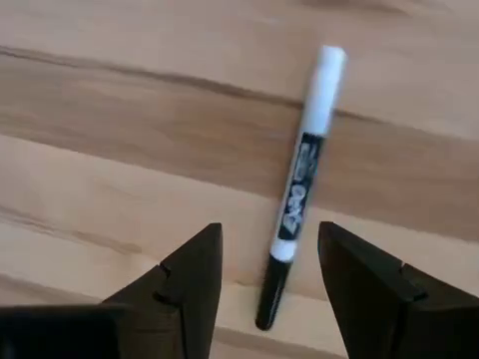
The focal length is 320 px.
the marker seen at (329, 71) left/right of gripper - right
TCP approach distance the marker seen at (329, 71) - 30 mm
